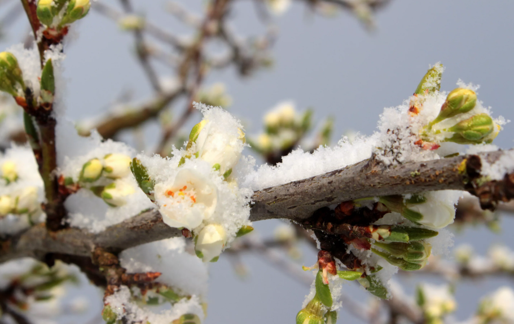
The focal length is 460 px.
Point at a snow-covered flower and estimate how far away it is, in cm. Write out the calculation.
Pixel: (186, 199)
Endpoints: (159, 209), (216, 188)
Apparent size = √((216 − 159)² + (209 − 188)²) = 61 px
Physical size ≈ 1.3 cm
Distance = focal length × physical size ÷ apparent size = 460 × 1.3 ÷ 61 = 9.8 cm
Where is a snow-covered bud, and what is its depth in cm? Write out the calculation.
Pixel: (422, 210)
Endpoints: (380, 200), (454, 217)
Apparent size = √((454 − 380)² + (217 − 200)²) = 76 px
Physical size ≈ 1.5 cm
Distance = focal length × physical size ÷ apparent size = 460 × 1.5 ÷ 76 = 9.1 cm
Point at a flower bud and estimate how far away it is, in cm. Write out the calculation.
Pixel: (407, 250)
Endpoints: (374, 244), (430, 252)
Apparent size = √((430 − 374)² + (252 − 244)²) = 57 px
Physical size ≈ 1.2 cm
Distance = focal length × physical size ÷ apparent size = 460 × 1.2 ÷ 57 = 9.7 cm
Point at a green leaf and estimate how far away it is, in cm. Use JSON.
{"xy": [323, 290], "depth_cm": 9.9}
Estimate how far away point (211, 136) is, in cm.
10.2
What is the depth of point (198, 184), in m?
0.094
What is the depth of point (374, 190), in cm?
9.1
